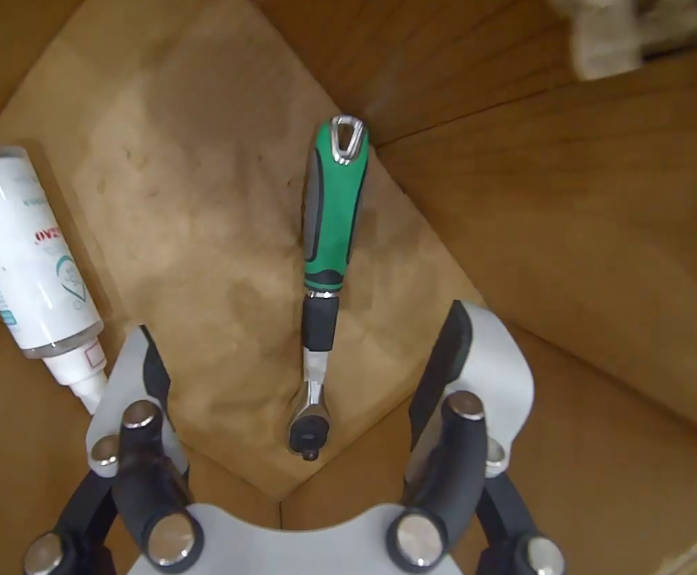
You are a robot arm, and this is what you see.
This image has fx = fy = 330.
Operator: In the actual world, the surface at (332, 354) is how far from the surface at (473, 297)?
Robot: Looks like 10.5 centimeters.
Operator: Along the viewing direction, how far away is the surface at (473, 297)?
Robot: 23.5 centimeters from the camera.
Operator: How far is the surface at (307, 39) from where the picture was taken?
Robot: The surface at (307, 39) sits about 14.8 centimeters away.
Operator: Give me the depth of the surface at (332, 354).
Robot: The surface at (332, 354) sits about 22.3 centimeters away.
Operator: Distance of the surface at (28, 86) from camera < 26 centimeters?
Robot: yes
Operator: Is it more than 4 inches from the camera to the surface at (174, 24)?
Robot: yes
